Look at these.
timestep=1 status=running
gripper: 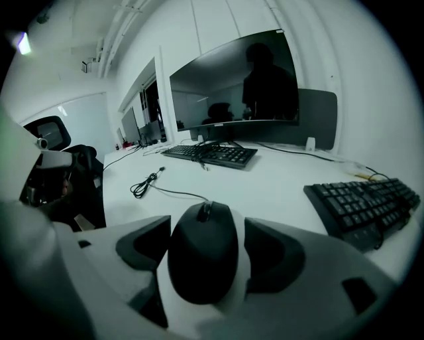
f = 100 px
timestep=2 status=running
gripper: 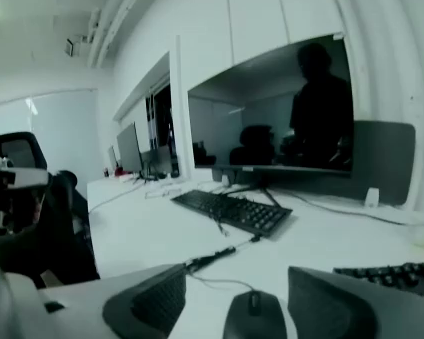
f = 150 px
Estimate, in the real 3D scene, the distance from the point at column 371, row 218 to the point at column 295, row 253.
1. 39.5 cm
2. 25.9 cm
2.
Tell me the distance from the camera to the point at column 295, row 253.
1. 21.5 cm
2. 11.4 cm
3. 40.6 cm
1.
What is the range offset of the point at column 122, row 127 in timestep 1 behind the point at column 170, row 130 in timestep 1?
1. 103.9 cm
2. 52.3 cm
1.
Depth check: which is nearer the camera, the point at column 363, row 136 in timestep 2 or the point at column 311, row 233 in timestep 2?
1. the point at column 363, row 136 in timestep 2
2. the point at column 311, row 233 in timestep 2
2.
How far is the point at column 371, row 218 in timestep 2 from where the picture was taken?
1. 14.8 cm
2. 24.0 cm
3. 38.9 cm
2.
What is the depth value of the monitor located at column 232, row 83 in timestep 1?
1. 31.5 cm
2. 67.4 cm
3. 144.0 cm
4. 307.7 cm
1.
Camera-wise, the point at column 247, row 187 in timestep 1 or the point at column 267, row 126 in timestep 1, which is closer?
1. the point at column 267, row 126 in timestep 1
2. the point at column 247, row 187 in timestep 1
2.
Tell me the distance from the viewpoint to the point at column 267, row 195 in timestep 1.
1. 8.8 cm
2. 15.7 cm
2.
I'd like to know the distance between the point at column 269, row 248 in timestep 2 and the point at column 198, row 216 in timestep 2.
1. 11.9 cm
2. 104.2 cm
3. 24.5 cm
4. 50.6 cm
3.
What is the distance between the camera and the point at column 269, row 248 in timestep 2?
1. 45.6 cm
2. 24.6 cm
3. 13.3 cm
2.
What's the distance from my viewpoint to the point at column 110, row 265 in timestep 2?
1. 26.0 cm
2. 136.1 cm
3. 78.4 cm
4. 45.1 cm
1.
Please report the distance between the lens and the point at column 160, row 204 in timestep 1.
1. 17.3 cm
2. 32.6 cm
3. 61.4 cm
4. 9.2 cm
1.
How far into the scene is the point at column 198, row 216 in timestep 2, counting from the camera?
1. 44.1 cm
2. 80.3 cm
1.
